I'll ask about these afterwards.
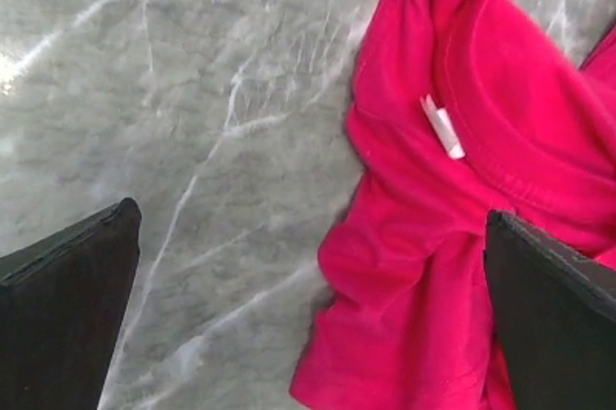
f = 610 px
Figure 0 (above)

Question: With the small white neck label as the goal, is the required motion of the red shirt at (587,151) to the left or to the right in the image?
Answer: left

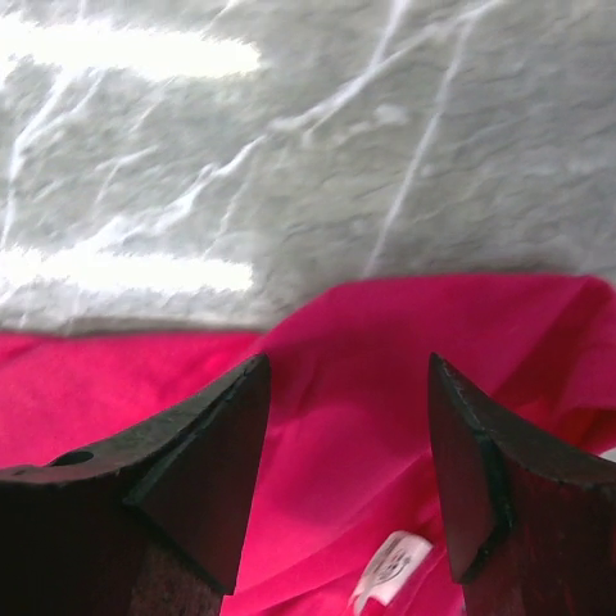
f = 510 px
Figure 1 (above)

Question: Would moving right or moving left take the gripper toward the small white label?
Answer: right

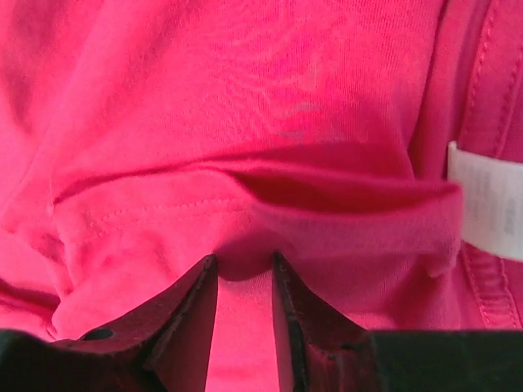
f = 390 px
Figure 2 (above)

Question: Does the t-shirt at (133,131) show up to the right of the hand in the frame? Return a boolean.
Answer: False

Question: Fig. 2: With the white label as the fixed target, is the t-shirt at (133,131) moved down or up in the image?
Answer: down

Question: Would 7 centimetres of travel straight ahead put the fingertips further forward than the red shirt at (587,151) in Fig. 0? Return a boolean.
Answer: False

